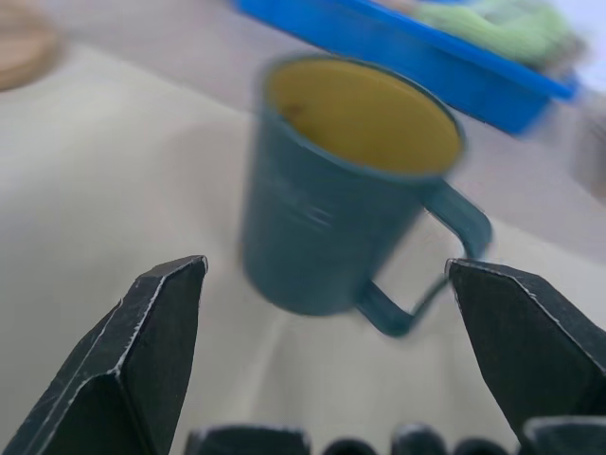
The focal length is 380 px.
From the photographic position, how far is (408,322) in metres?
0.163

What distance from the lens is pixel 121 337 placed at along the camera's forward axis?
0.203ft

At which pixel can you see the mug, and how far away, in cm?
[341,191], 11.4 cm

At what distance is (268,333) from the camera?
0.162 metres

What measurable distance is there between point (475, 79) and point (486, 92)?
0.016 metres

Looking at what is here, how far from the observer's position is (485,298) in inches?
3.40

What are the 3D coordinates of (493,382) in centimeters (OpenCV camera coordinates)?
(4.4, 3.5, 8.3)

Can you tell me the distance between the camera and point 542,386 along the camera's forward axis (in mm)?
68

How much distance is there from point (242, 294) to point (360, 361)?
0.060 metres

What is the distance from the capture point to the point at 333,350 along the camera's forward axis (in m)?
0.163

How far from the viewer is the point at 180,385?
7.8cm

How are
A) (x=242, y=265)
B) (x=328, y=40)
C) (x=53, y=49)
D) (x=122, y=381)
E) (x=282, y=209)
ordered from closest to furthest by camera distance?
1. (x=122, y=381)
2. (x=282, y=209)
3. (x=242, y=265)
4. (x=53, y=49)
5. (x=328, y=40)

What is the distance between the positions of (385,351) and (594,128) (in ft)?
1.379

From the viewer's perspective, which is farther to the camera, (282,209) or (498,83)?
(498,83)

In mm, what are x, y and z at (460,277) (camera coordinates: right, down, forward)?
(42, 13, 97)

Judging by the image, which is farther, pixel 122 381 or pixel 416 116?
pixel 416 116

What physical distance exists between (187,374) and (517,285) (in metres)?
0.073

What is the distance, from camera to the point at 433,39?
315 mm
